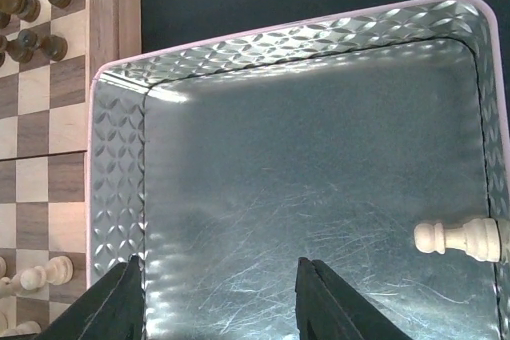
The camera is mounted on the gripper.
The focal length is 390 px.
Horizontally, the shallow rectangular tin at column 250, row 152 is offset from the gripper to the right.
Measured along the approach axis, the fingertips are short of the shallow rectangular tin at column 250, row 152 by 0.111 meters.
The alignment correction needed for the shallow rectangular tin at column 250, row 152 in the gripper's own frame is 0.017 meters right and 0.020 meters down.
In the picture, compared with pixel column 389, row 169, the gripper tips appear lower.
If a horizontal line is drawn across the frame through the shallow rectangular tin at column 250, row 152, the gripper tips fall below it.
